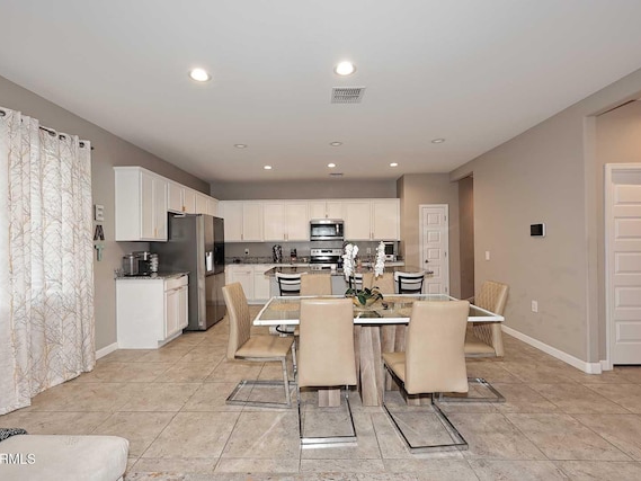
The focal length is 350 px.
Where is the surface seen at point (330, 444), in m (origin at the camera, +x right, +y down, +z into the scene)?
(0.06, 1.32, 2.28)

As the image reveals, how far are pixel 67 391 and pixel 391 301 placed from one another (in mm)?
3040

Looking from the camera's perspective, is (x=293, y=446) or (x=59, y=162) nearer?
(x=293, y=446)

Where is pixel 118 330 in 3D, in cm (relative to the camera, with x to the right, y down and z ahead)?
(-252, 112, 434)

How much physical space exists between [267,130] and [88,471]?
11.8 ft

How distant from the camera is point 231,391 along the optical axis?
312cm

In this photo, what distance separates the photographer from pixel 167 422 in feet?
8.44

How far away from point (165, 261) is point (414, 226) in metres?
4.67

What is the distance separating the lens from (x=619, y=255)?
360cm

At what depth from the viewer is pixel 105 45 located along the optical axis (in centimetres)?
233

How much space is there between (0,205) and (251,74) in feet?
7.22

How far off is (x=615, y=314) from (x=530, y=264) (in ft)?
3.20

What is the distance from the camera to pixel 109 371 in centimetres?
361

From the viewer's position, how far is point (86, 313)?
3554 millimetres

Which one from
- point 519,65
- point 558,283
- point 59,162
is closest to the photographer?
point 519,65

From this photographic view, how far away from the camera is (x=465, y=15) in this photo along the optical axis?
2100 millimetres

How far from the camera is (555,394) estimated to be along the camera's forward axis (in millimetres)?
2996

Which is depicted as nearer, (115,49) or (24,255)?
(115,49)

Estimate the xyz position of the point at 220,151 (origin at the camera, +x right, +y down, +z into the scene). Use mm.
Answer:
(-1473, -1304, 5122)

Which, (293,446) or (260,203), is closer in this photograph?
(293,446)

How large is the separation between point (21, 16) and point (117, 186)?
8.11 feet

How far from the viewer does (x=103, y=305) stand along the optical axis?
160 inches

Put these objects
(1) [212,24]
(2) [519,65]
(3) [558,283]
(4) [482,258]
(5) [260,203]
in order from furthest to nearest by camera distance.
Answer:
(5) [260,203] → (4) [482,258] → (3) [558,283] → (2) [519,65] → (1) [212,24]
